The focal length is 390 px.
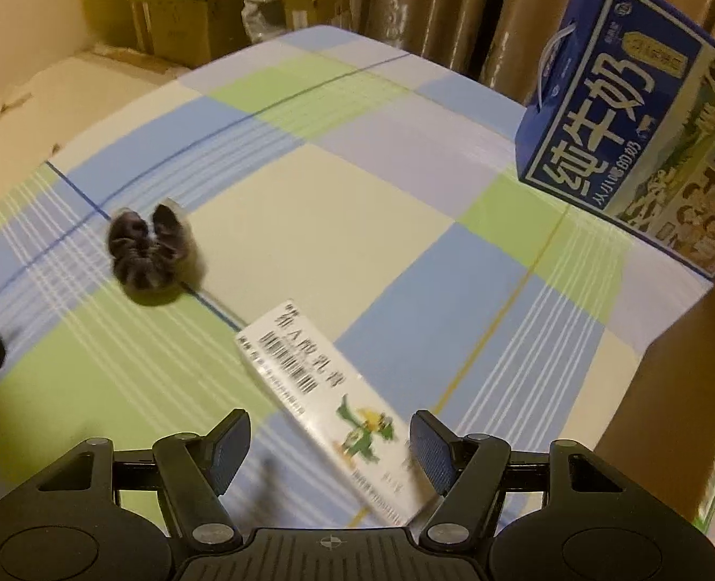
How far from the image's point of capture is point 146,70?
3.140 feet

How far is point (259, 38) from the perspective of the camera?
893 millimetres

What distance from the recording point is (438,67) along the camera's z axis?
0.483m

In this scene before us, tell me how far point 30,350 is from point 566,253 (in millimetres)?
403

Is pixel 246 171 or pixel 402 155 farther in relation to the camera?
pixel 402 155

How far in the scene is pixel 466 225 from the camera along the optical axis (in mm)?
299

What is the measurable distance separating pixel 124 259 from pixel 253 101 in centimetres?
23.6

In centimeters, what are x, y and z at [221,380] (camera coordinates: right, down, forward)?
(-7.3, 4.8, 20.3)

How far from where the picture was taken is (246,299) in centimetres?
23.5

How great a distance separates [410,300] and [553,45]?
0.285 m

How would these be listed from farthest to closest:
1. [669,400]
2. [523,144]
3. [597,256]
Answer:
[523,144] → [597,256] → [669,400]

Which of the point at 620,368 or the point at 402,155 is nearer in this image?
the point at 620,368

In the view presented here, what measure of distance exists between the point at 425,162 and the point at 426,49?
48.35 inches

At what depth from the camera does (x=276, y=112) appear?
1.172 feet

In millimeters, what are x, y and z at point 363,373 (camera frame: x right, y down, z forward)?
(4, 46, 218)

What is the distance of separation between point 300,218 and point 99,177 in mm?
184

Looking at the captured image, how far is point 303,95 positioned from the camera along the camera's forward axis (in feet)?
1.256

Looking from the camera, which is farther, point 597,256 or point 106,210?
point 597,256

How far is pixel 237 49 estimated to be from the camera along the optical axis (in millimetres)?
986

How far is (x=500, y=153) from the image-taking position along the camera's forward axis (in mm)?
374

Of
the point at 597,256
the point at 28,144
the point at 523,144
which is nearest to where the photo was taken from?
the point at 597,256

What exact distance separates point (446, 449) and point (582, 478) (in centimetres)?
3.7

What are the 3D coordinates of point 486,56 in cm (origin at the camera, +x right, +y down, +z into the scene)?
(46.2, -82.7, 118.7)
